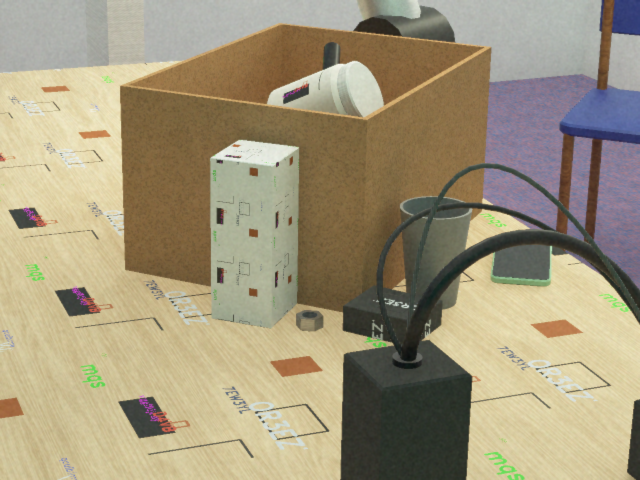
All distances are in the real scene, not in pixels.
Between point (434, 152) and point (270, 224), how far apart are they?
29.3cm

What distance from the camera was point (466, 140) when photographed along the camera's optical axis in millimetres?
1837

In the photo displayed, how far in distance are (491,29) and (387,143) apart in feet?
14.374

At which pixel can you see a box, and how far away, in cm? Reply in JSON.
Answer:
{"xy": [254, 232], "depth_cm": 153.4}

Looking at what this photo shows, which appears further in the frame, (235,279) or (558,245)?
(235,279)

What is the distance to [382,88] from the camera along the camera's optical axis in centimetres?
194.3

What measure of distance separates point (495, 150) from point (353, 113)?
3449 mm

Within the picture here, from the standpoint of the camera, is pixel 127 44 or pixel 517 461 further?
pixel 127 44

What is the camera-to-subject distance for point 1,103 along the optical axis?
7.939 ft

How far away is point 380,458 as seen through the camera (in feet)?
3.592

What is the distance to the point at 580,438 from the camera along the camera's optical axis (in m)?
1.341

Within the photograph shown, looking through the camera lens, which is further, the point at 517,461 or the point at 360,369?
the point at 517,461

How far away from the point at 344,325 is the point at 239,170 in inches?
7.84

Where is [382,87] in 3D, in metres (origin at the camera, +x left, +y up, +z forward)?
(-0.082, 0.201, 1.943)

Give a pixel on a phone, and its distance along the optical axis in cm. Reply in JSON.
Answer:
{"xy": [522, 265], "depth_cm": 173.3}

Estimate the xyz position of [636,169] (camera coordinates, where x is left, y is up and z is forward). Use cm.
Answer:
(-103.9, 23.1, 484.1)

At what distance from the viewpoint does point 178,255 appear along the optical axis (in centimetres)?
168.0

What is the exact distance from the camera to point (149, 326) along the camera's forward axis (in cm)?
156.4

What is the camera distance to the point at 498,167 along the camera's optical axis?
111.1 cm
